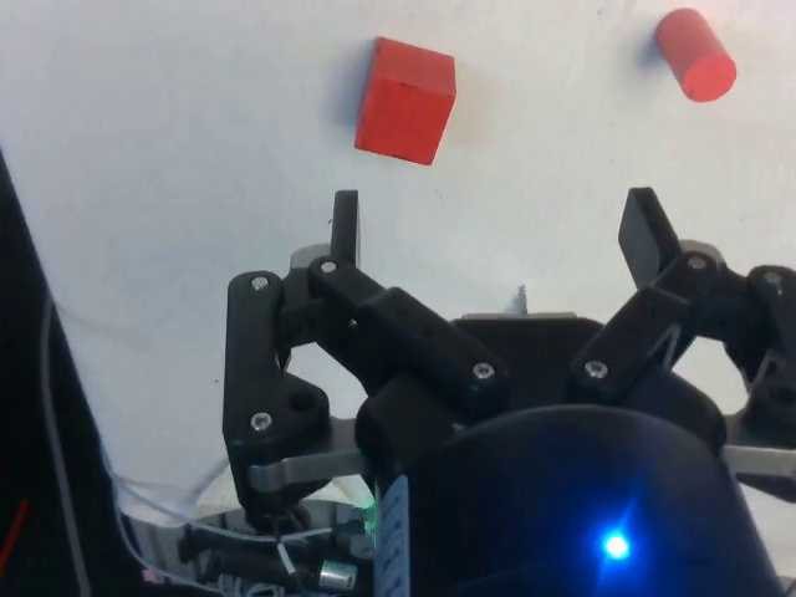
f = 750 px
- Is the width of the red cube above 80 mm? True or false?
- false
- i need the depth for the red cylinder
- Estimated at 407 mm.
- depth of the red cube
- 428 mm.
